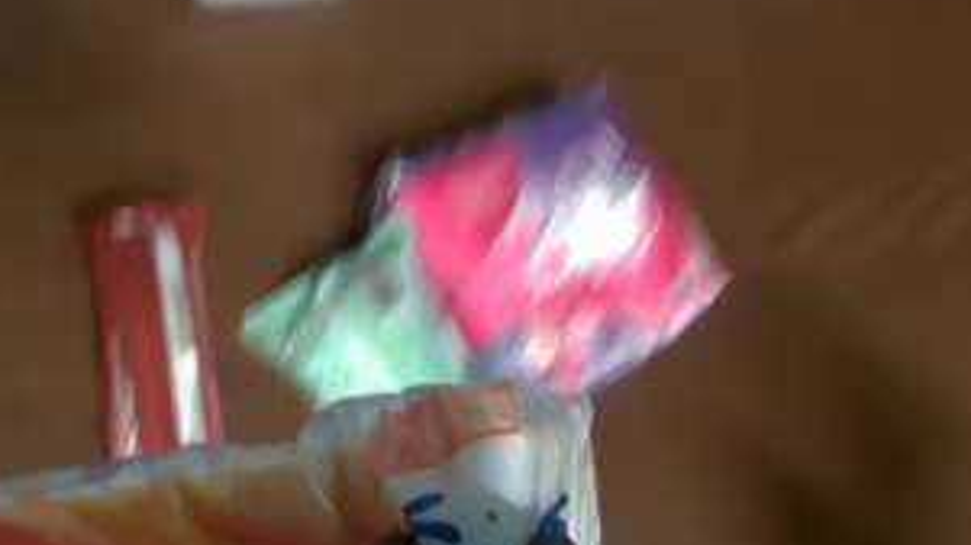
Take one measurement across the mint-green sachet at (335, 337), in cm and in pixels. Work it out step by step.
True size ≈ 7.4 cm
Edges: (274, 364), (431, 295)
Size in pixels = √((431 - 274)² + (364 - 295)²) = 171 px
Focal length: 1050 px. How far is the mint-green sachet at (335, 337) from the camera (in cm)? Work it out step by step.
Distance from the camera = focal length · true size / size in pixels = 1050 · 7.4 / 171 = 45.4 cm
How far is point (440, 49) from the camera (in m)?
0.545
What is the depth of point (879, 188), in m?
0.646
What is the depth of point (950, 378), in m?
0.614
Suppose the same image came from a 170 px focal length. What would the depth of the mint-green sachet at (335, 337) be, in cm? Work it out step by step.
Distance from the camera = focal length · true size / size in pixels = 170 · 7.4 / 171 = 7.4 cm
